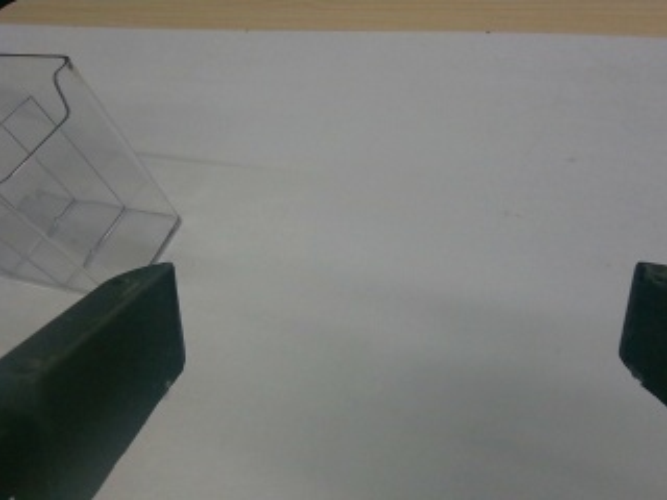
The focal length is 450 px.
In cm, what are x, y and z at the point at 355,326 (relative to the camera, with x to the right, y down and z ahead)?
(1.0, 3.5, 20.6)

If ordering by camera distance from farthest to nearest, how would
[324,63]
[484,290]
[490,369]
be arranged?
1. [324,63]
2. [484,290]
3. [490,369]

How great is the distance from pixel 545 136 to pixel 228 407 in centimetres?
21.8

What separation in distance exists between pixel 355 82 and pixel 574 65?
0.467 feet

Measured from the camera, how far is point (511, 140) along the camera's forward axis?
253 millimetres

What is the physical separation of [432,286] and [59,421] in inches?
6.72

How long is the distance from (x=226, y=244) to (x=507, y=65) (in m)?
0.214

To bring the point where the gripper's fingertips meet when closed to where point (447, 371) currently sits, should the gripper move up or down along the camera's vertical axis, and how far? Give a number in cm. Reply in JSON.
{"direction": "down", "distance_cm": 4.4}

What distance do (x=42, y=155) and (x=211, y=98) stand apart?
6.82 inches

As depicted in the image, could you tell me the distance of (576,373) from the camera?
17.4cm

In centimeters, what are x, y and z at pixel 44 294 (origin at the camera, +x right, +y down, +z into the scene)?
(-15.7, 2.4, 25.4)

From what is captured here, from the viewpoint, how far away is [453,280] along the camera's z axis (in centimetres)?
21.0

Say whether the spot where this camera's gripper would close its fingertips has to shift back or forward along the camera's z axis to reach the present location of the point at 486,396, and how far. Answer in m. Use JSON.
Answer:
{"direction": "forward", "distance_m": 0.065}

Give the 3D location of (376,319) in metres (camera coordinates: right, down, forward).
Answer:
(0.020, 0.032, 0.206)

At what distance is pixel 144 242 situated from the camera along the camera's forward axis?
9.97 inches

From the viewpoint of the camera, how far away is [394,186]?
9.87 inches

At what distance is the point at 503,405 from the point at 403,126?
17.4 centimetres

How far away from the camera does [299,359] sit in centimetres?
20.2

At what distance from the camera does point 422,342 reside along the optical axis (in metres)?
0.195

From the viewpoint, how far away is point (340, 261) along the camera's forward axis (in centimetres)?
22.9

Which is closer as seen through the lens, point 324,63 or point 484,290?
point 484,290

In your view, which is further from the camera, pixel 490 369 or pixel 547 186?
pixel 547 186

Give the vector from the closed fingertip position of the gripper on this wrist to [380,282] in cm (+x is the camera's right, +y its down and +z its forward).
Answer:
(0.8, 0.9, 10.5)

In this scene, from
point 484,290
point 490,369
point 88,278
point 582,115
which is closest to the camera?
point 490,369

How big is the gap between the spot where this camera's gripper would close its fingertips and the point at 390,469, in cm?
9.6

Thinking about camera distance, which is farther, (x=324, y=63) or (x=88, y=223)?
(x=324, y=63)

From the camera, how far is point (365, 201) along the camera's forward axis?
0.816ft
